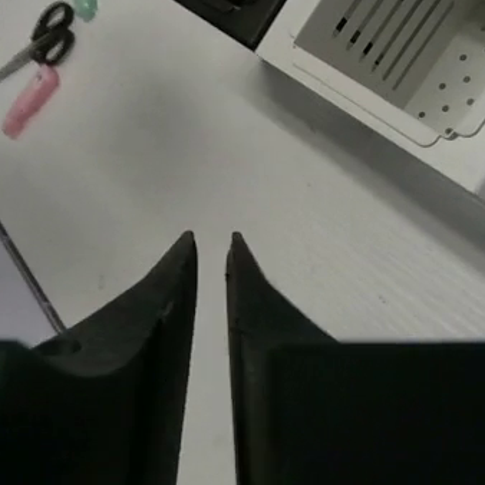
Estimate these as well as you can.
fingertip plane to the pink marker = 320 millimeters.
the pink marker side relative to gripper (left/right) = Left.
